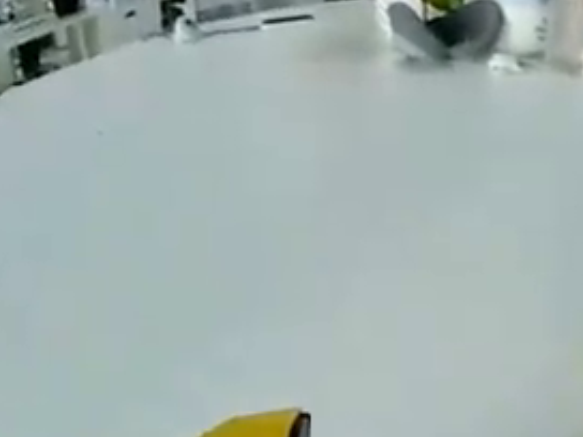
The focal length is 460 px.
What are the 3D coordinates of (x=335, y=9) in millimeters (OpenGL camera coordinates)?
(79, 511, -1044)

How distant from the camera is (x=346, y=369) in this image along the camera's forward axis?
19.6cm

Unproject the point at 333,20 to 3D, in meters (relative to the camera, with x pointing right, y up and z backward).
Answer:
(0.066, 0.416, -0.904)

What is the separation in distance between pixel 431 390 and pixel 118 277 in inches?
7.80

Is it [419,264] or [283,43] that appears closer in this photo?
[419,264]

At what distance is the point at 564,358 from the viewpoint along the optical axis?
0.172 meters

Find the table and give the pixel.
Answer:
[189,219]

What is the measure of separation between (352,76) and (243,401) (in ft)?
1.470

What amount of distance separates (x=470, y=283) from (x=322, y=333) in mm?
83

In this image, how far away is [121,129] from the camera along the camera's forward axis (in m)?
0.489

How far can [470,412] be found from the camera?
0.535 feet

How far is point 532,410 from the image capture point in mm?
156

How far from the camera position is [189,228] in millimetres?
309

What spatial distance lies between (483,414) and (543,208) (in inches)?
6.53

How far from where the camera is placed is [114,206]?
0.349 meters

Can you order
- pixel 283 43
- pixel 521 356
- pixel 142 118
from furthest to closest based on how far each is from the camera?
1. pixel 283 43
2. pixel 142 118
3. pixel 521 356

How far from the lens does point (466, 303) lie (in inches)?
8.44

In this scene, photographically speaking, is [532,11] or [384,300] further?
[532,11]
